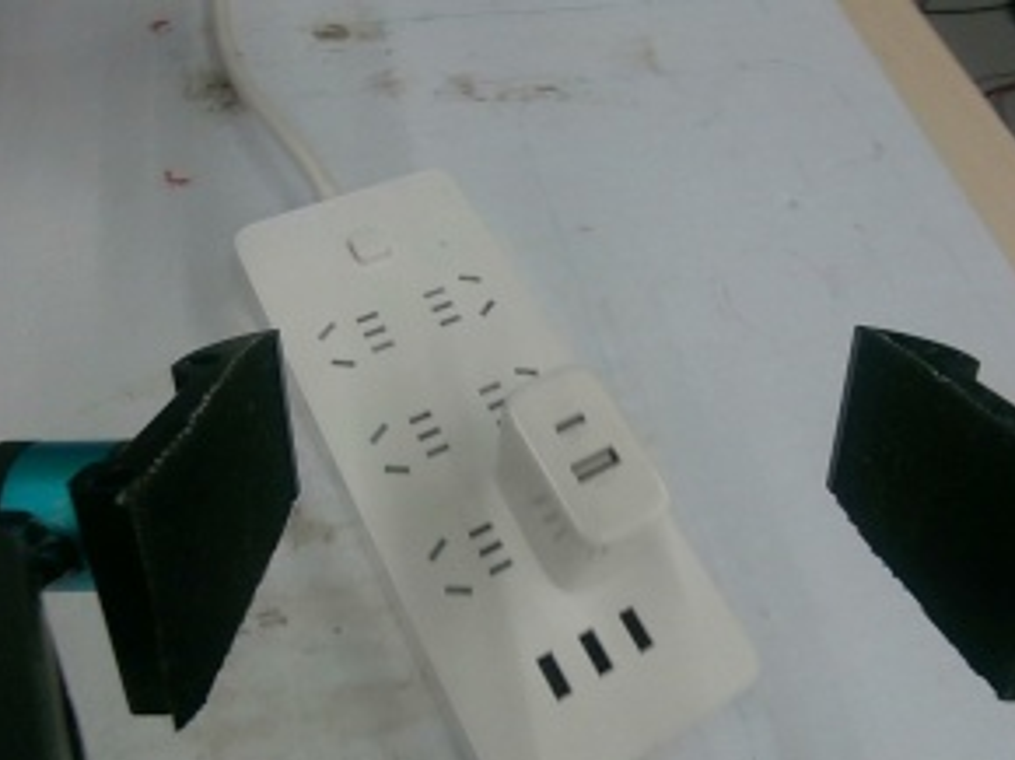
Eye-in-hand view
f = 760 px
> What does the power strip measure lengthwise (cm)? Reply in plain English.
The actual length of the power strip is close to 21.2 cm.
